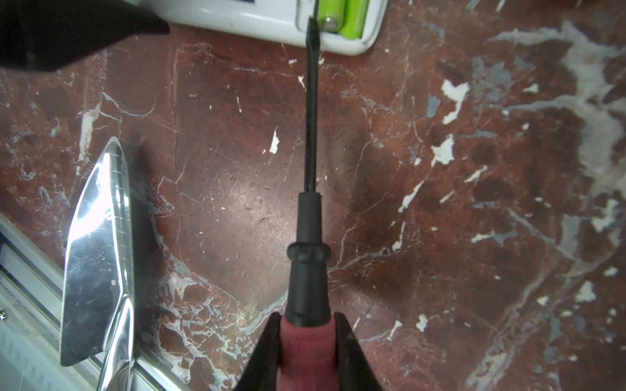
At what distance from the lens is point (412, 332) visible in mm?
117

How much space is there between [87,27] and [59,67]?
0.015 metres

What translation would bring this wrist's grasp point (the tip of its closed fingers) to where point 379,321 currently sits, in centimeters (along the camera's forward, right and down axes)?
(2.6, 4.2, 1.3)

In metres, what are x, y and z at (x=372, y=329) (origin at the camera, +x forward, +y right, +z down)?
(0.122, 0.038, 0.069)

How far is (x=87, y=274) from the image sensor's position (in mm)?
155

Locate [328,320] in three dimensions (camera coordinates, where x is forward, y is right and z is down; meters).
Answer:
(0.076, 0.008, 0.040)

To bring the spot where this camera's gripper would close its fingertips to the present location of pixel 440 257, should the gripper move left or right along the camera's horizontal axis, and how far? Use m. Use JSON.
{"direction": "right", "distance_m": 0.068}

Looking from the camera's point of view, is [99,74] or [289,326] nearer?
[289,326]

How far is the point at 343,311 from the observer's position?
0.410ft

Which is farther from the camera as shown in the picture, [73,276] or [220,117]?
[73,276]

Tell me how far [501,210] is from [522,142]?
0.092 ft

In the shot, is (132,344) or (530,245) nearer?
(530,245)

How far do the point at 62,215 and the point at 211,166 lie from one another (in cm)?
14.4

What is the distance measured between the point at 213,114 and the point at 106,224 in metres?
0.103

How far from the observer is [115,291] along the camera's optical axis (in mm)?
165

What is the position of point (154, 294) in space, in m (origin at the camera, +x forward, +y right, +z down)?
(0.160, -0.109, 0.066)

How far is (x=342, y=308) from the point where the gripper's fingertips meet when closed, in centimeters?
3.9

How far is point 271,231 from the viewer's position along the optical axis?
12.9 cm

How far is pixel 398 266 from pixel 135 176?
0.568 ft

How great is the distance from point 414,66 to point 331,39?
3.9cm

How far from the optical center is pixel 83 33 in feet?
0.207

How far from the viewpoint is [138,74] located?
13.7 cm

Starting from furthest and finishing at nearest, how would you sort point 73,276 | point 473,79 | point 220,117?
point 73,276, point 220,117, point 473,79

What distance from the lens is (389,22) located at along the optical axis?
9.9cm

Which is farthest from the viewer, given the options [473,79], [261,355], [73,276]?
[73,276]

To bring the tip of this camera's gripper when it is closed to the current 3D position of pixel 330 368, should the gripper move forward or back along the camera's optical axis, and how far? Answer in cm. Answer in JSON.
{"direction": "back", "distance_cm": 2.2}

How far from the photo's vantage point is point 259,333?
142mm
